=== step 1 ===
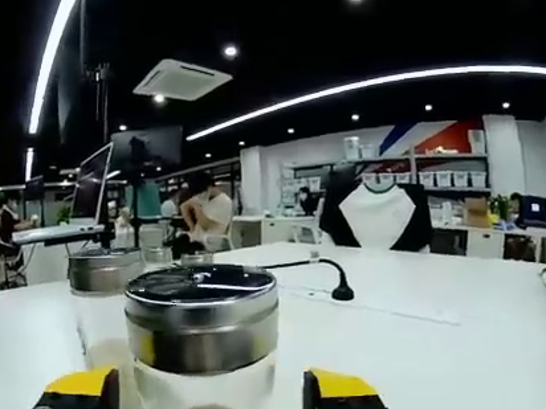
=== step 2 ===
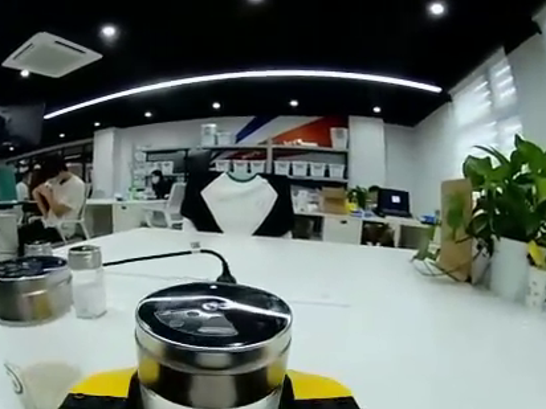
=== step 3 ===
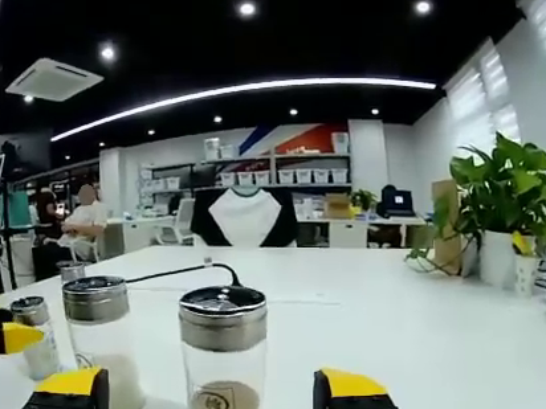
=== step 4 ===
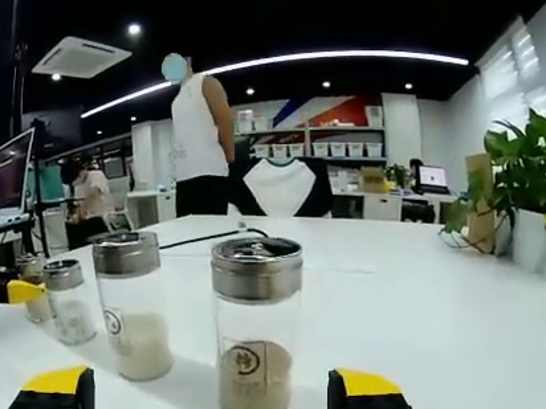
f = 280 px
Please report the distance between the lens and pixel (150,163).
around 568 cm
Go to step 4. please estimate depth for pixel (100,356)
around 20 cm
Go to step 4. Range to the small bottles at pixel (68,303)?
around 21 cm
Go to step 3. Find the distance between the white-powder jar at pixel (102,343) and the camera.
around 16 cm
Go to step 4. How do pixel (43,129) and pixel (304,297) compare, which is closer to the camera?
pixel (304,297)
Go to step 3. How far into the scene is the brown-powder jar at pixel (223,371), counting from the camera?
around 13 cm
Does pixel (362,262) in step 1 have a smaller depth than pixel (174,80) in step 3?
yes
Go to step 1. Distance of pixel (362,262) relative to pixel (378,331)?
around 45 cm
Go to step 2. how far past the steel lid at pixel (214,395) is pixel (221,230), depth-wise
around 104 cm
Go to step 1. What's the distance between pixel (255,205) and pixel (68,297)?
around 573 cm
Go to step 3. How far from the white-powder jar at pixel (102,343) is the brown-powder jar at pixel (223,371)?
around 10 cm
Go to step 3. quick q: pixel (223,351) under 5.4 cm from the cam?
no
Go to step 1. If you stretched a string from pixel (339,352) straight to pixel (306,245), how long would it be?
around 84 cm
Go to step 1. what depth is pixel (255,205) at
around 613 cm
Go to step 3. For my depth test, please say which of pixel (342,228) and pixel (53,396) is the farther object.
pixel (342,228)
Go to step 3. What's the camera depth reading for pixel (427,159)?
around 447 cm
